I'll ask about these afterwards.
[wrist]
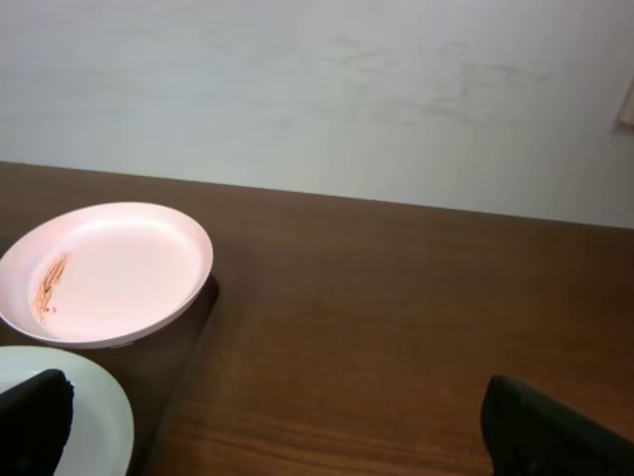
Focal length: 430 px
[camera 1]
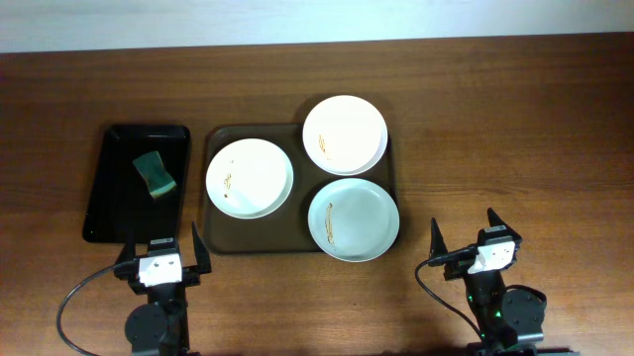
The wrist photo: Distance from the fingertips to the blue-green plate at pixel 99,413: 0.221 m.
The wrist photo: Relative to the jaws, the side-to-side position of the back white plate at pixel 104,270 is 0.165 m left.
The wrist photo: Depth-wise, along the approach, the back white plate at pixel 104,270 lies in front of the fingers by 0.286 m.
